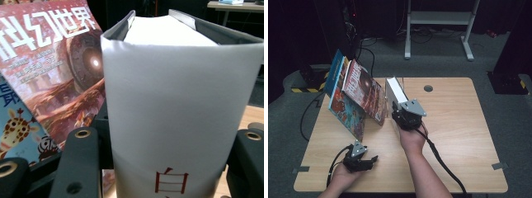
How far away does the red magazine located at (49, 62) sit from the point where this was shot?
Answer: approximately 227 millimeters
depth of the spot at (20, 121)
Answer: approximately 237 millimeters
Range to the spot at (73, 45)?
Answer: approximately 262 millimeters
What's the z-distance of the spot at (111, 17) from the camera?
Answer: approximately 1288 millimeters
